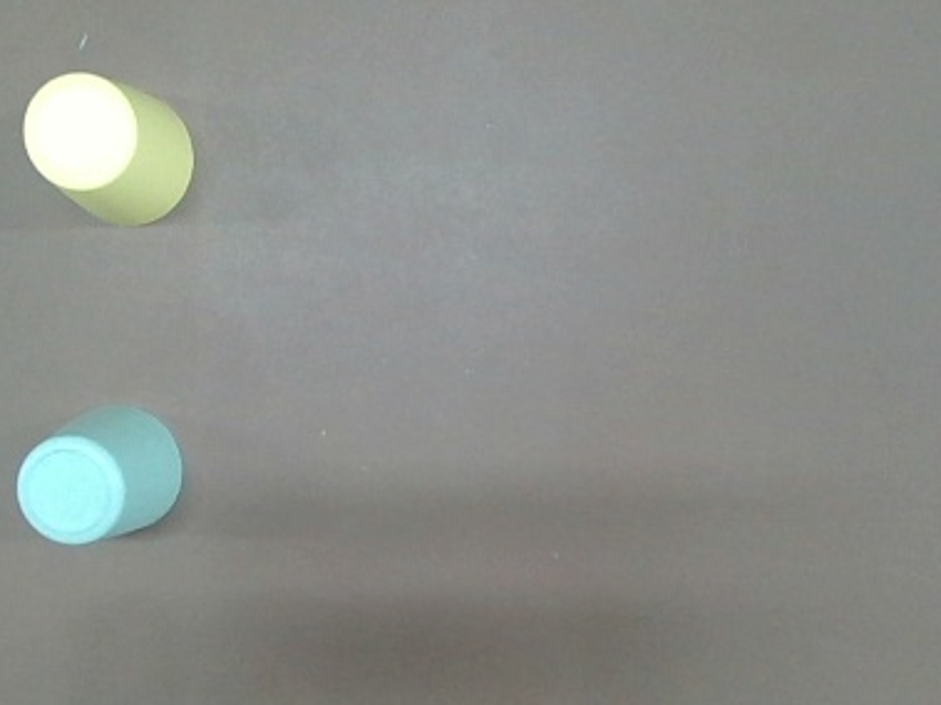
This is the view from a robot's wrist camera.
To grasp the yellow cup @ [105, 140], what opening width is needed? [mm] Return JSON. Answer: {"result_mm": 64}
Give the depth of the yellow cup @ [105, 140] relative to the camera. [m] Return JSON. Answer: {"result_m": 0.468}
